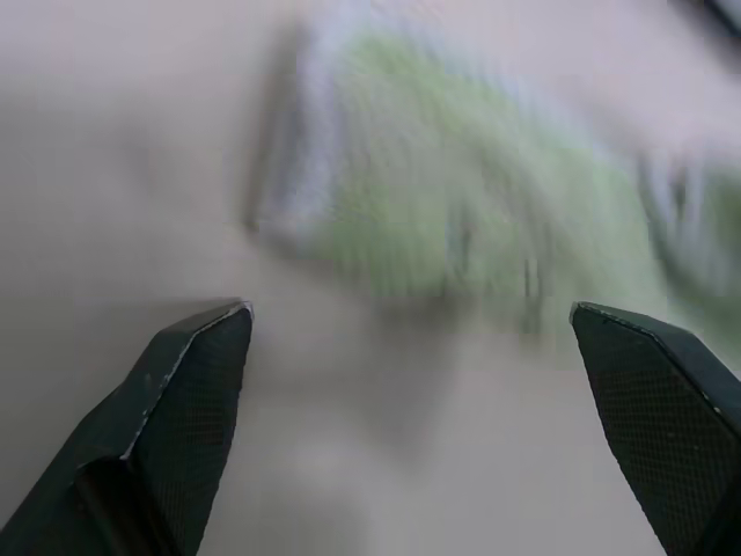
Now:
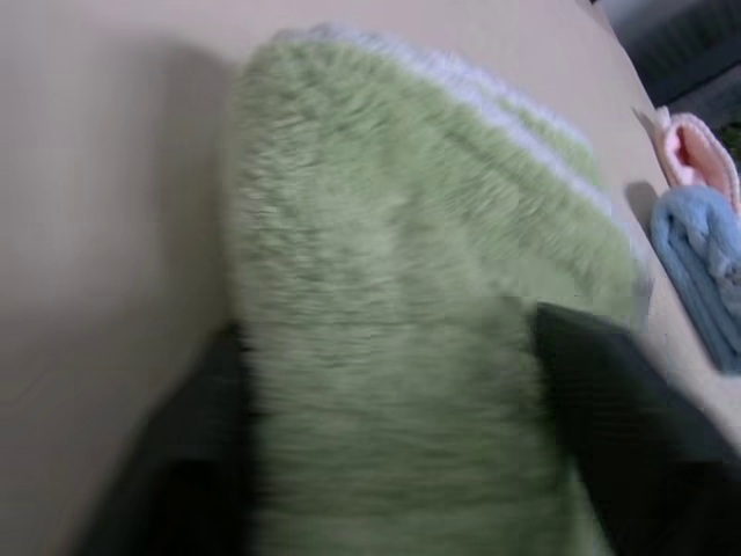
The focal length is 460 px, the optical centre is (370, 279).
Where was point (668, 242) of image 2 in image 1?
out of view
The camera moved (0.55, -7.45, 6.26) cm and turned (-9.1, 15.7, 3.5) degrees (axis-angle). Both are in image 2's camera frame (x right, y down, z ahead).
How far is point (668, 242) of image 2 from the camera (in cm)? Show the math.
Same point in image 1: out of view, so can't triangulate
Depth ≈ 34.9 cm
